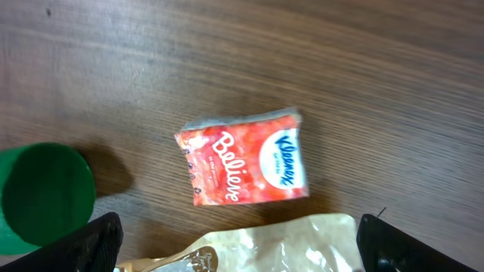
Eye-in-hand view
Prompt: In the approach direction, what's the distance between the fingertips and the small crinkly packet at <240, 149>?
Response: 47 millimeters

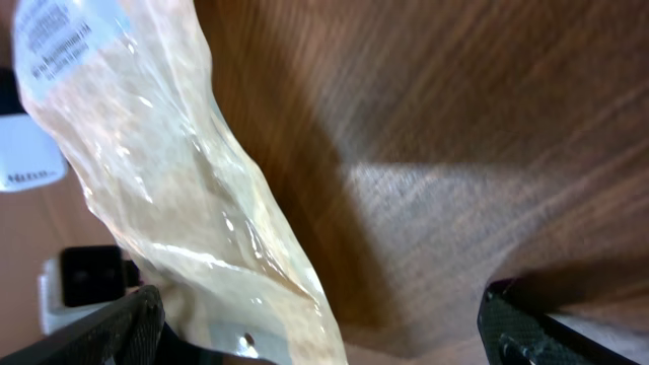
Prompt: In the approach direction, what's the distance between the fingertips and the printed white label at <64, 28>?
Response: 65 millimeters

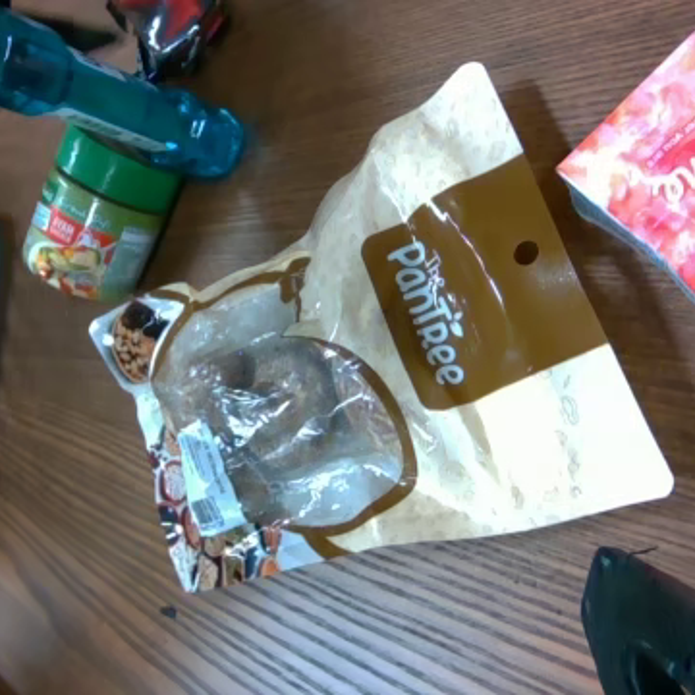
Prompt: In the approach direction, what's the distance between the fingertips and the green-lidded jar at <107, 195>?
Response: 251 millimeters

